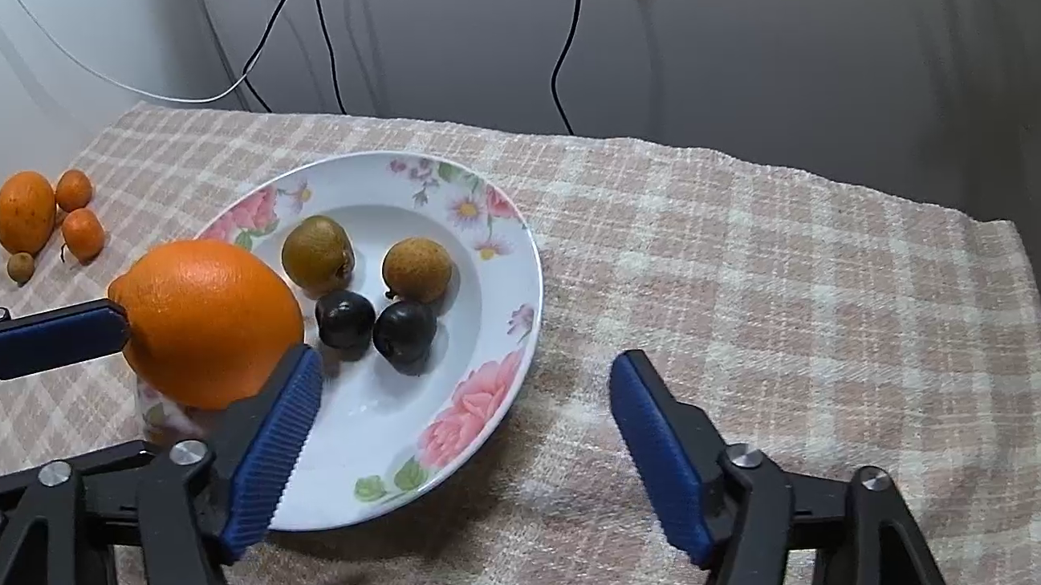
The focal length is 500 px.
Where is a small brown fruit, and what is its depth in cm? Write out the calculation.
Position in the image: (416, 265)
Endpoints: (384, 262), (451, 276)
Size in pixels = √((451 − 384)² + (276 − 262)²) = 68 px
Real size ≈ 2.8 cm
Distance from the camera = focal length × real size / size in pixels = 500 × 2.8 / 68 = 20.6 cm
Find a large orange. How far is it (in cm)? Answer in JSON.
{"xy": [215, 319], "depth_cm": 14.6}
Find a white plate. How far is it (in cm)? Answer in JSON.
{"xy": [388, 435], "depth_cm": 16.2}
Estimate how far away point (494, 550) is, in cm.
13.8
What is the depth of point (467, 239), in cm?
20.9
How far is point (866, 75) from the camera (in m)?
0.283
